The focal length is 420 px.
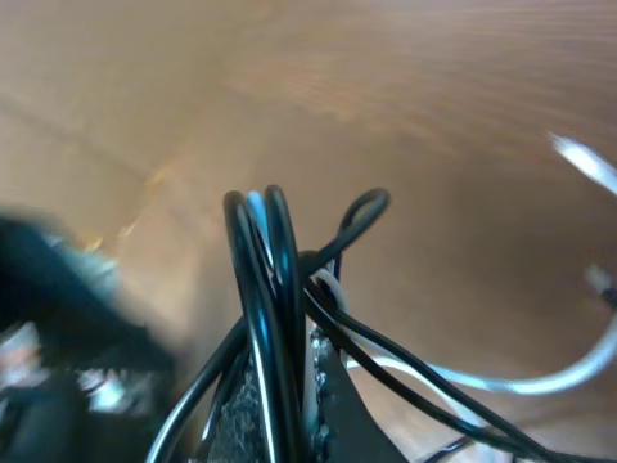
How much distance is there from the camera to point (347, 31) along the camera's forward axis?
538mm

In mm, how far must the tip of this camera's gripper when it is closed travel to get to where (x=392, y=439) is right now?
211

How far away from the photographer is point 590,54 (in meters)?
0.285

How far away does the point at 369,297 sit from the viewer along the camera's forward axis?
33.3cm

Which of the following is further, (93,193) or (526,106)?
(93,193)

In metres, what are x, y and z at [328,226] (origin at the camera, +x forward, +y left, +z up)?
(0.404, -0.018, 0.004)

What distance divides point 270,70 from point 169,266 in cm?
35.4

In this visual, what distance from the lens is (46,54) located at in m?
0.711

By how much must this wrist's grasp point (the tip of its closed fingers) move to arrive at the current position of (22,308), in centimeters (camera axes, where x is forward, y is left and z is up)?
(4.5, 9.5, 0.8)

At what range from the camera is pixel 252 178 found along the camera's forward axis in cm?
55.9

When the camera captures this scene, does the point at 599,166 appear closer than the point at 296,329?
No

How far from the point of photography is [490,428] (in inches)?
9.29

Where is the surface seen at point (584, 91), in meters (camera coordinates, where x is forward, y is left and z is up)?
(0.277, -0.178, 0.090)

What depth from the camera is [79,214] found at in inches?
33.38

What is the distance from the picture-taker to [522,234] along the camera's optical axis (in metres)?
0.268

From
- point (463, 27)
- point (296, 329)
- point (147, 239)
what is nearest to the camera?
point (296, 329)

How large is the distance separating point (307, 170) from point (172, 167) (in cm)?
45.0

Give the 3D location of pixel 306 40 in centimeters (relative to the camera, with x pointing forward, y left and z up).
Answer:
(61.5, 0.4, 28.3)

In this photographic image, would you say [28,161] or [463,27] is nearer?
[463,27]

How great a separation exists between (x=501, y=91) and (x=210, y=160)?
0.486 meters

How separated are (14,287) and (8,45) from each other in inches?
30.14

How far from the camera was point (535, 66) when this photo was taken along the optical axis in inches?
12.31

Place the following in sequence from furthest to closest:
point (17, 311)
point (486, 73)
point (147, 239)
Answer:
point (147, 239) → point (486, 73) → point (17, 311)

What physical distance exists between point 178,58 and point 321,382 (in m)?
0.866

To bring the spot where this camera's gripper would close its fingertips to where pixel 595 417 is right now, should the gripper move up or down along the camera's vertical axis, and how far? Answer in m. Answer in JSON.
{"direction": "down", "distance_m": 0.054}

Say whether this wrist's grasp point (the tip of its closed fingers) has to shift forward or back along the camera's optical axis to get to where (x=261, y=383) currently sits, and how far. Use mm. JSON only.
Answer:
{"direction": "back", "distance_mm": 23}

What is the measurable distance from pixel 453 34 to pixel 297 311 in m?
0.389
